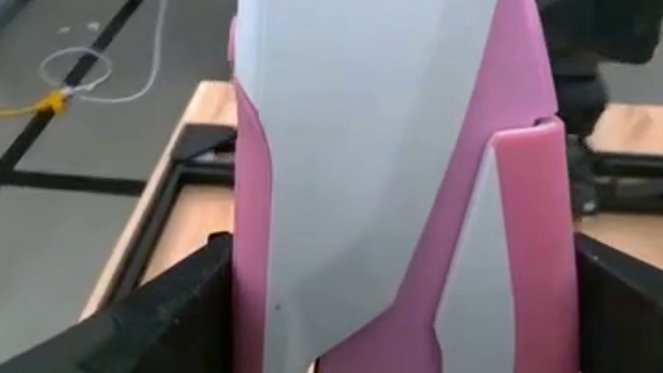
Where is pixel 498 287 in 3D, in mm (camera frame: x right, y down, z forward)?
(24, 15, 86)

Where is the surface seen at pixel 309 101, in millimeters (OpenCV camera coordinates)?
(-3, -12, 81)

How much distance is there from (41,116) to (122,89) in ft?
0.977

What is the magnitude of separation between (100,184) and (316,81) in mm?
1955

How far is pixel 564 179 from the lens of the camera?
8.8 centimetres

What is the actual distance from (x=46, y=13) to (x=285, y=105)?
3022 mm

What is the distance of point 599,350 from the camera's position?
90mm

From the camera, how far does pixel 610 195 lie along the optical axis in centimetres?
59.0

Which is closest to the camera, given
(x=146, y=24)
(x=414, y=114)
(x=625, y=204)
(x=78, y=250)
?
(x=414, y=114)

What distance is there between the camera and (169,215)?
61.8 cm

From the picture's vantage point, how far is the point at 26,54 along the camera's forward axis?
2468mm

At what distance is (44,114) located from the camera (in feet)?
7.112

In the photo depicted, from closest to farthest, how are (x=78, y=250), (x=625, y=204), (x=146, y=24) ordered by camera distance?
(x=625, y=204) < (x=78, y=250) < (x=146, y=24)

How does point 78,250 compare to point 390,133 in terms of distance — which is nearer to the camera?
point 390,133

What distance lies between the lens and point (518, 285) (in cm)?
8.6

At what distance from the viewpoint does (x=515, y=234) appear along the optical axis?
85mm

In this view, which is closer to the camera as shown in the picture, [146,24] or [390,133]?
[390,133]

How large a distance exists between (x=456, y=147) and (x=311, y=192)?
2.1 centimetres

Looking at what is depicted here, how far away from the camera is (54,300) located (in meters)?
1.576

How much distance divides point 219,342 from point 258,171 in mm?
26

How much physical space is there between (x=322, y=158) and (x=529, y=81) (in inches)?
1.23

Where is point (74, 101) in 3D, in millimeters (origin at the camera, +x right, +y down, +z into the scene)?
(-952, -315, 2221)
